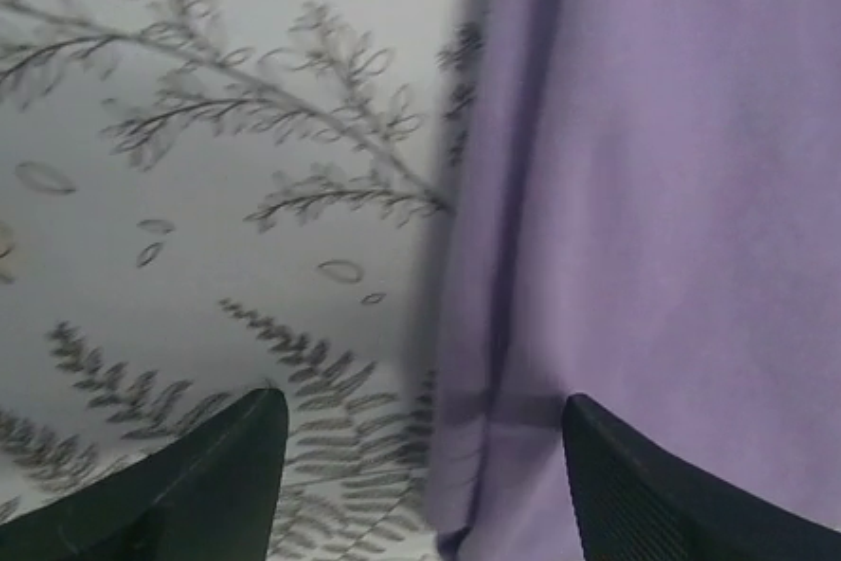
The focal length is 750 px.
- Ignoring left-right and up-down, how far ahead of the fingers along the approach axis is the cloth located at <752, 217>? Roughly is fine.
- The cloth located at <752, 217> is 2 centimetres ahead.
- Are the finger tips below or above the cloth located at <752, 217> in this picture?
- In the picture, the finger tips are below the cloth located at <752, 217>.
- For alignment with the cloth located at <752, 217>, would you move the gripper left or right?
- Confirmed: right.
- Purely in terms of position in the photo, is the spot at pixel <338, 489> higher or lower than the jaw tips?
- In the photo, the spot at pixel <338, 489> appears lower than the jaw tips.
